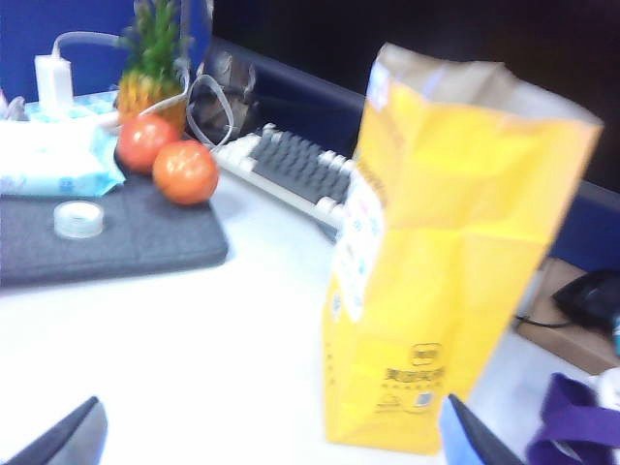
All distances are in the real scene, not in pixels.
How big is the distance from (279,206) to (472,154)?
0.44 meters

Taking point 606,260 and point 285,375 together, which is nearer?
point 285,375

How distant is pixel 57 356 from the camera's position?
367 mm

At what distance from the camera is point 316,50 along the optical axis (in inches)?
22.15

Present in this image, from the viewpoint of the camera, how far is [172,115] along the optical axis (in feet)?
2.11

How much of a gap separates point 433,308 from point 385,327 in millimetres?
34

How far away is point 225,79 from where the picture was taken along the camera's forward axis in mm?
714

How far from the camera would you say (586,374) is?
47.9 centimetres

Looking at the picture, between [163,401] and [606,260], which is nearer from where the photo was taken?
[163,401]

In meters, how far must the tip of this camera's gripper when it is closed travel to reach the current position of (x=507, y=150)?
0.19

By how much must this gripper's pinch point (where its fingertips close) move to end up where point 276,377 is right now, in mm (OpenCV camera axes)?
(-26, 94, 298)

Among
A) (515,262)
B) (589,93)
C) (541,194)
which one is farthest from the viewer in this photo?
(589,93)

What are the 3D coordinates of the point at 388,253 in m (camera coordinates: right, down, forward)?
(0.043, 0.013, 0.260)

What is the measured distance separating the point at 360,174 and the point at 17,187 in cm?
39.8

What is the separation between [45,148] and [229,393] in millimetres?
364

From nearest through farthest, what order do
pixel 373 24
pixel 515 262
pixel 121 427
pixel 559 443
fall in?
pixel 515 262, pixel 121 427, pixel 559 443, pixel 373 24

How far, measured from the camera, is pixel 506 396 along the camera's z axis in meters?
0.43

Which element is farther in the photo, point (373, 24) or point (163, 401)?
point (373, 24)

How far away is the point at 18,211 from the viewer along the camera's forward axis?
473 millimetres

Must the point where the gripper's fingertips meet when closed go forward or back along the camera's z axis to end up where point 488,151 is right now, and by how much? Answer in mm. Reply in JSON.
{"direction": "forward", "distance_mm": 130}

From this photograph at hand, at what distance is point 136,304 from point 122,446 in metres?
0.14

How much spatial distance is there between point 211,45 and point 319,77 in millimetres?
191

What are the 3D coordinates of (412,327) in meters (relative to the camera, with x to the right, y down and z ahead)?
(0.062, 0.062, 0.283)

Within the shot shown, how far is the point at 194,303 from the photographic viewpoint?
44.9cm

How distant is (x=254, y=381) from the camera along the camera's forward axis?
0.39 metres

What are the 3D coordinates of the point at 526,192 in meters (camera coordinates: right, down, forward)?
(0.114, -0.021, 0.239)

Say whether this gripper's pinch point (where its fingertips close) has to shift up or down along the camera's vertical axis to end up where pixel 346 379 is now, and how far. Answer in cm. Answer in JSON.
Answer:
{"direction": "down", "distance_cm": 7.0}
